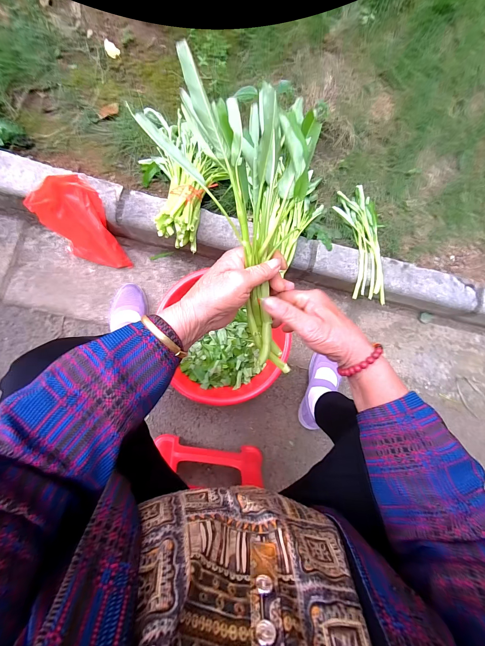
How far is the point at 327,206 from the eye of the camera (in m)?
0.794

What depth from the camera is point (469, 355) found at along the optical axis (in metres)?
0.871

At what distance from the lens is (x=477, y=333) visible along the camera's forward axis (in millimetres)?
880

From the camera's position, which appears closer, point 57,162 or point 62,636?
point 62,636

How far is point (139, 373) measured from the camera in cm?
25.2

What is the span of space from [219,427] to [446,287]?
0.771m

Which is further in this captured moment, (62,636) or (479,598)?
(479,598)

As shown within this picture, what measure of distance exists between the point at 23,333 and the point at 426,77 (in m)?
1.504

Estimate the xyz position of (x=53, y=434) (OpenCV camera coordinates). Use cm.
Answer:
(-16.1, 9.5, 22.2)

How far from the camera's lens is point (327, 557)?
0.204 m

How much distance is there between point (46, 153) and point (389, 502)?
104.5cm

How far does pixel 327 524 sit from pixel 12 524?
0.817 ft

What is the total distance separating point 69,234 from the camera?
2.146 ft

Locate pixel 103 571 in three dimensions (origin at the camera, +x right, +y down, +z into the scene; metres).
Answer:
(-0.084, 0.151, 0.158)

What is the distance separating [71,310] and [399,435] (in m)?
0.824

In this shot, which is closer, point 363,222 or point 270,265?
point 270,265

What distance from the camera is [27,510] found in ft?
0.611

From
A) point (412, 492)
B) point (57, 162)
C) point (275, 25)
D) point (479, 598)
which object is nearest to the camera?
point (479, 598)

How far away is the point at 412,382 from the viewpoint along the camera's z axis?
2.712ft

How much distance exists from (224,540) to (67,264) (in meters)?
0.811

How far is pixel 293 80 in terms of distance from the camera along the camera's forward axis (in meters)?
0.823

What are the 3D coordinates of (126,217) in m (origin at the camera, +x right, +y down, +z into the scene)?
(-0.294, -0.268, 0.660)

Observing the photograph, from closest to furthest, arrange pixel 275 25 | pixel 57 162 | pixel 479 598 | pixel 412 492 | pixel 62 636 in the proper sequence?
pixel 62 636, pixel 479 598, pixel 412 492, pixel 57 162, pixel 275 25
